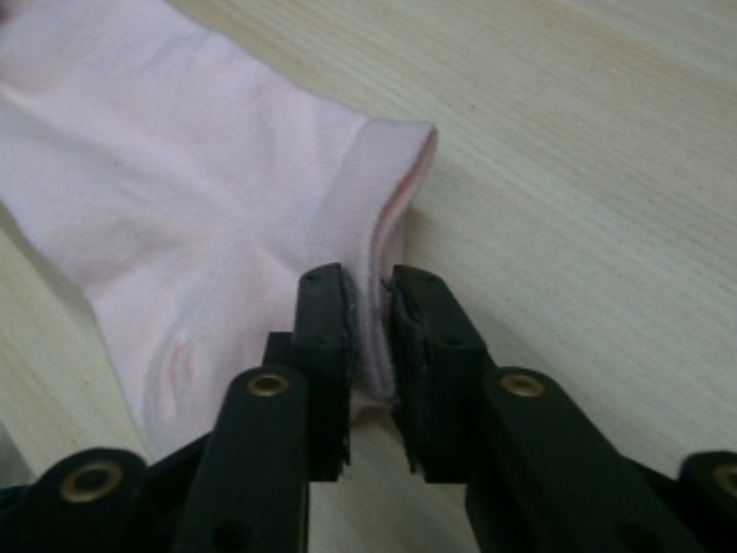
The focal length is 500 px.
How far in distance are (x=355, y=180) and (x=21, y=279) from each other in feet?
0.348

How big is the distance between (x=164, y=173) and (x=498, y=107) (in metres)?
0.090

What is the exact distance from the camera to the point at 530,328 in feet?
0.389

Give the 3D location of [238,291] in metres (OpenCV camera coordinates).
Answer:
(-0.027, 0.003, 0.102)

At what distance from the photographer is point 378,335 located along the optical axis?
9.5 centimetres

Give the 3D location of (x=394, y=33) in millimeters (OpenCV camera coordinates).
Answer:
(8, -72, 150)

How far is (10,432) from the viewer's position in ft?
0.407

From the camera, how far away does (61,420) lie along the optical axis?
0.124 meters

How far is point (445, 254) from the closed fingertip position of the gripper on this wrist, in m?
0.027

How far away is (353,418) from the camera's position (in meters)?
0.095

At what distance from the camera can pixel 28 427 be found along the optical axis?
12.4 centimetres

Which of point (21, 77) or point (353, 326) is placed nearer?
point (353, 326)

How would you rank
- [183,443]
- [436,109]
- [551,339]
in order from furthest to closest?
[436,109] > [551,339] > [183,443]

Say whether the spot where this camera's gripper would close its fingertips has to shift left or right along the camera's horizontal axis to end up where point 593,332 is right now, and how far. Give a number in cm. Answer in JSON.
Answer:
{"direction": "right", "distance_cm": 5.1}

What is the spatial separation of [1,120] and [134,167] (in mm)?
53

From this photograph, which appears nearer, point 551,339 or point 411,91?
point 551,339

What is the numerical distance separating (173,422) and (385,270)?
51 millimetres

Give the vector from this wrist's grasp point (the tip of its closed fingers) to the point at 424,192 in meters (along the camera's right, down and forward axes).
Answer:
(0.015, -0.028, 0.015)

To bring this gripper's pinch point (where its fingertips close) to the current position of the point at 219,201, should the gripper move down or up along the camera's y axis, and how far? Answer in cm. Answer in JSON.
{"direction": "up", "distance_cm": 2.5}

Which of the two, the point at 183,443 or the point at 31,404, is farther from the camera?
the point at 31,404

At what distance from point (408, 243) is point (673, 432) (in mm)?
68

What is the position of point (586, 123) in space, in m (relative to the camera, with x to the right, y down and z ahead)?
(0.056, -0.039, 0.134)

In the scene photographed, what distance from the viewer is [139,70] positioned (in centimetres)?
14.0

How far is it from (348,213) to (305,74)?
0.216 ft

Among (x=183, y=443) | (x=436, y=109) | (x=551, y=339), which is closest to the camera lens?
(x=183, y=443)

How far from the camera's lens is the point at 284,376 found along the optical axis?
0.236ft

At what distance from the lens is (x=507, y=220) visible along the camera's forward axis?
0.127 metres
